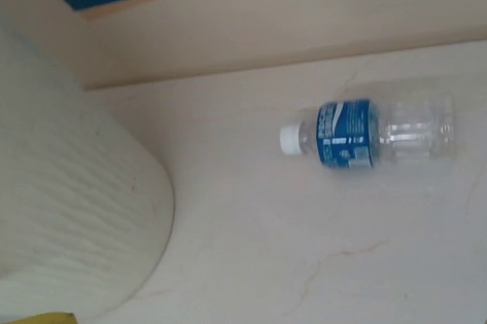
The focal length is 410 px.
> Give me the depth of the blue label at pixel <344, 132>.
35.6 cm
> Before I do anything, I need to know how wide the blue label at pixel <344, 132> is.
5.5 cm
> What's nearer the camera in this picture, the bin at pixel <58, 212> or the table at pixel <379, 293>?
the bin
